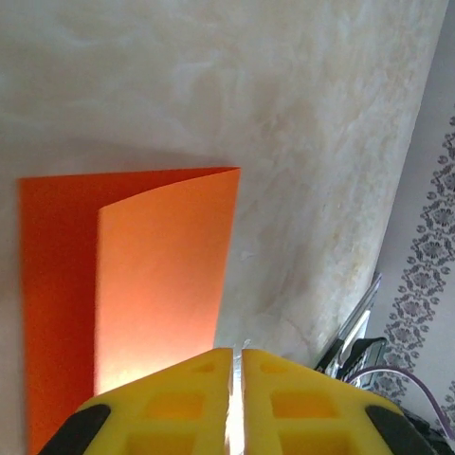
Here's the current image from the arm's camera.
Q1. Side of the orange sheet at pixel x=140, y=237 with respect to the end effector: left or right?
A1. left

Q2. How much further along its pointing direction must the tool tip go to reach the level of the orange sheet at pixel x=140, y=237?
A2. 3.9cm

